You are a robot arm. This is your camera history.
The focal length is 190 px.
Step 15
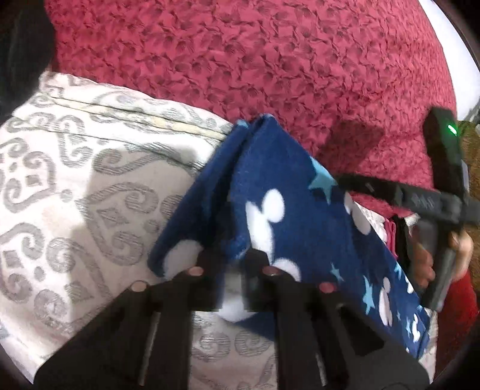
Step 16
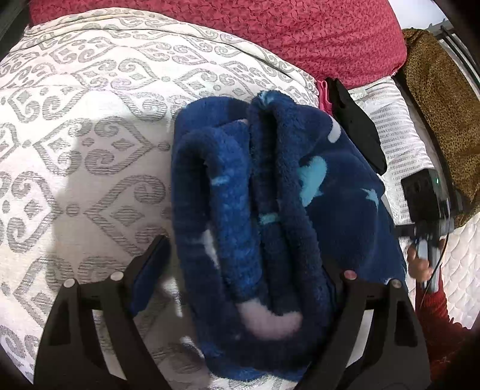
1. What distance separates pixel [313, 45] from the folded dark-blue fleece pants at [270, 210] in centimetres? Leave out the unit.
47.5
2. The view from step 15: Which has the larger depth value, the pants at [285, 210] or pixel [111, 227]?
pants at [285, 210]
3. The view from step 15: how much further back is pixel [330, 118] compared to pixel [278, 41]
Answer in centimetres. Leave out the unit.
6.1
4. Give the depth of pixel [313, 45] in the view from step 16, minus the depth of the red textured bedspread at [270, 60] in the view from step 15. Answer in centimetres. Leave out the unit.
17.9
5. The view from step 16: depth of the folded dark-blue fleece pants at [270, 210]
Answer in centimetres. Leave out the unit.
8.2
